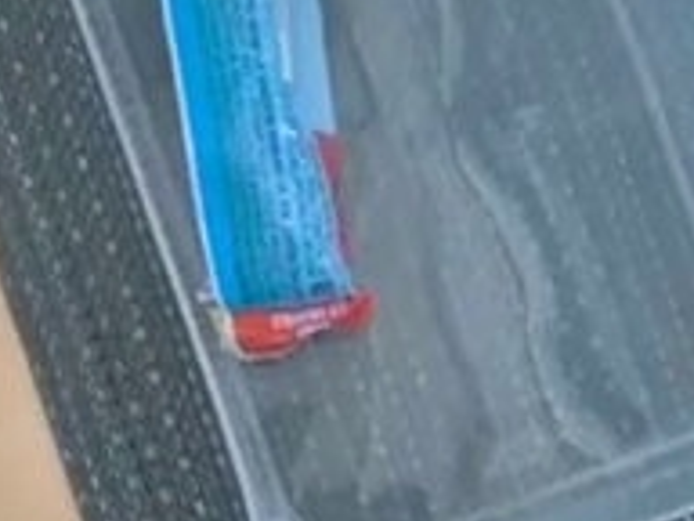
- Tell me the distance between the camera and the blue bar at (254,63). Round it.
- It's 25 cm away.
- What's the distance to the point at (135,110) from the camera position? Round it.
- Close to 27 cm.
- camera to the point at (200,247) distance pls
Round it.
- It's roughly 27 cm from the lens.
- Distance of the point at (135,110) relative to the blue bar at (254,63)? Round it.
- Roughly 4 cm.
- What's the distance to the point at (489,258) from the camera position? Round it.
- The camera is 28 cm from the point at (489,258).
- Report the point-to-point distance between the point at (486,367) and the point at (63,124). Round it.
- Roughly 11 cm.
- What depth does the camera see the point at (511,407) at? Round it.
- The point at (511,407) sits about 27 cm away.
- What depth would a depth sensor at the camera report for the point at (63,124)? Round it.
- The point at (63,124) sits about 27 cm away.
